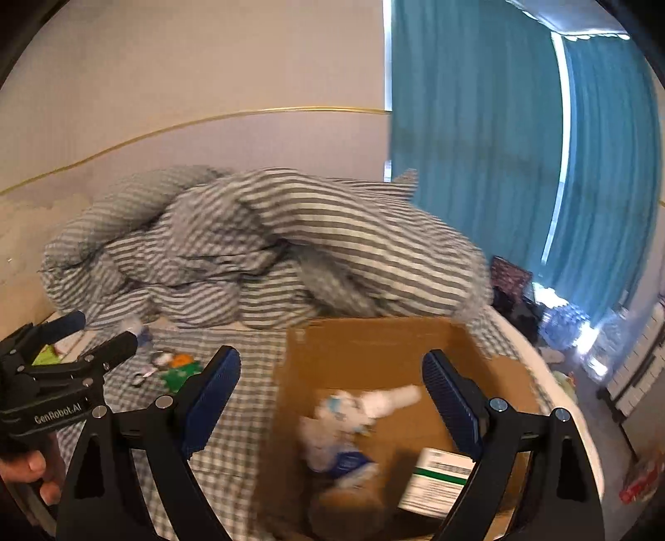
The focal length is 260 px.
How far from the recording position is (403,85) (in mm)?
1074

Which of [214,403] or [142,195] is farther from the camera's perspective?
[142,195]

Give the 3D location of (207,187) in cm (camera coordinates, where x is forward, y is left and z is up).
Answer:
(45.3, 25.4, 18.6)

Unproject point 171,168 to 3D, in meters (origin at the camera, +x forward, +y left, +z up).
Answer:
(0.538, 0.429, 0.294)

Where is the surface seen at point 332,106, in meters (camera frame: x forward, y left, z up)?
(1.090, 0.001, 0.874)

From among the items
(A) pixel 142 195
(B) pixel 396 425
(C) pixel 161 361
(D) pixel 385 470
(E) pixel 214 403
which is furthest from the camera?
(A) pixel 142 195

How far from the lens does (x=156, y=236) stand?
1.797 feet

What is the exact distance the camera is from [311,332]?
1.176 feet

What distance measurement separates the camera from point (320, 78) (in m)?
1.008

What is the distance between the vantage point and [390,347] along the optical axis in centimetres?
36.7

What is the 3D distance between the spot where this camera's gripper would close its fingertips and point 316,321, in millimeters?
225

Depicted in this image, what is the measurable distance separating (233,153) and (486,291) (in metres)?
1.291

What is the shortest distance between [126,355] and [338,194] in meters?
0.357

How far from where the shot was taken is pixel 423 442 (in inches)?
12.17

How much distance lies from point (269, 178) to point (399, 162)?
1113 mm

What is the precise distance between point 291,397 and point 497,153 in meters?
1.795

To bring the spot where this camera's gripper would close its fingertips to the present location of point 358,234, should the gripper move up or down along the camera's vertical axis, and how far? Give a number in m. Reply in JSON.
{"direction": "up", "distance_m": 0.100}

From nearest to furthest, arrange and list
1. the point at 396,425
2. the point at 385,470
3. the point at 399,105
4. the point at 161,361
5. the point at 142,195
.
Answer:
1. the point at 385,470
2. the point at 396,425
3. the point at 161,361
4. the point at 142,195
5. the point at 399,105

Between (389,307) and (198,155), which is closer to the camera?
(389,307)

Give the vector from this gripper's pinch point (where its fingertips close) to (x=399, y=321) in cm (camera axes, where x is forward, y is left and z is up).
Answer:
(21.8, -9.2, -2.2)

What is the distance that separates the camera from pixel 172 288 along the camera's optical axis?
0.566m

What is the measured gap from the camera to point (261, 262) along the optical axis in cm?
50.9

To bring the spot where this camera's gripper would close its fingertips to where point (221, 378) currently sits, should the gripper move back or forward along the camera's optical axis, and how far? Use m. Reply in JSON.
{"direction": "back", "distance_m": 0.028}

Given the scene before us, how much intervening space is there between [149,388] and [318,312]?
403 millimetres

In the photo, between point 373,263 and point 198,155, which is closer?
point 373,263

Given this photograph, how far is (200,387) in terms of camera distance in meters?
0.086

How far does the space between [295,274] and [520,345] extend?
52.8cm
